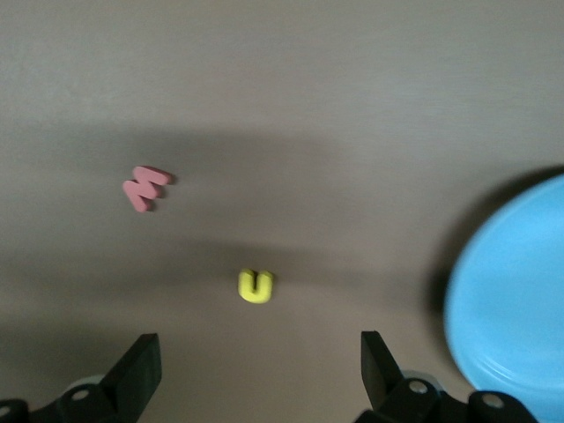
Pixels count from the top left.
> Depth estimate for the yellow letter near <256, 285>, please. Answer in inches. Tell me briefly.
I'd estimate 10.5 inches.
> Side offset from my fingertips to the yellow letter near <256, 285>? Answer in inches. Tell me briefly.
Should be 0.4 inches to the left.
